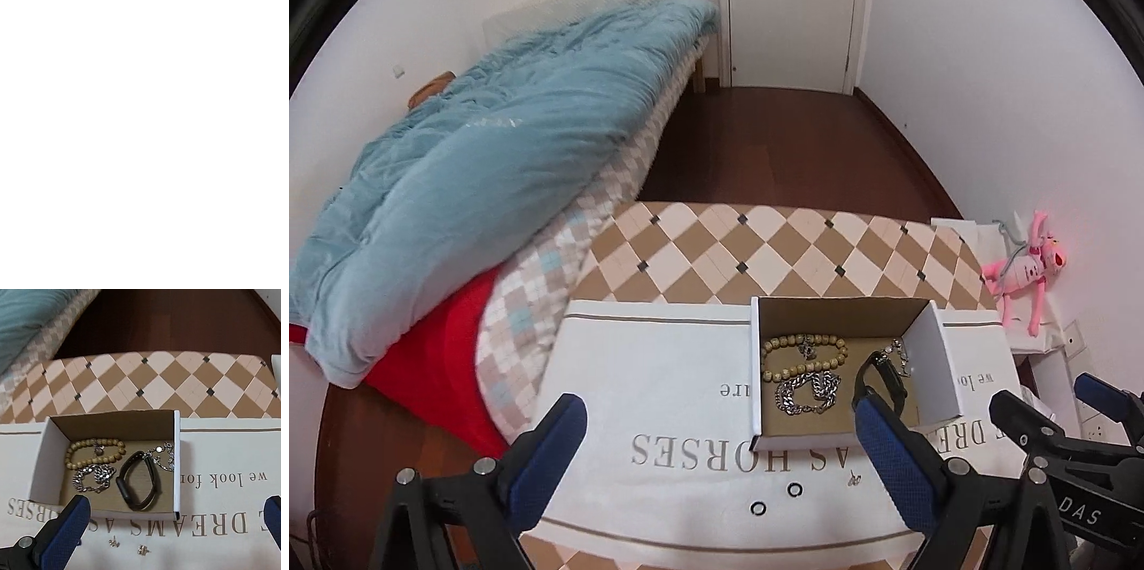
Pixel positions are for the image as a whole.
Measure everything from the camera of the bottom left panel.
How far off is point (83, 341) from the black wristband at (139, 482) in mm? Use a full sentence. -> A straight line from the black wristband at (139, 482) to point (83, 341) would be 1273 mm long.
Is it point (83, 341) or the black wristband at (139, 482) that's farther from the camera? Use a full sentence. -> In terms of distance to the camera, between point (83, 341) and the black wristband at (139, 482) the larger belongs to point (83, 341).
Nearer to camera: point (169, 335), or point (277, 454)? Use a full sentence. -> The nearer to the camera, of point (169, 335) and point (277, 454), is point (277, 454).
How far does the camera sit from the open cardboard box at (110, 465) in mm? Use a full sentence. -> The estimated depth of the open cardboard box at (110, 465) from the camera is 300 mm.
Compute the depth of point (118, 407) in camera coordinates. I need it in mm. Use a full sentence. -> Seen from the camera, point (118, 407) lies at a depth of 354 mm.
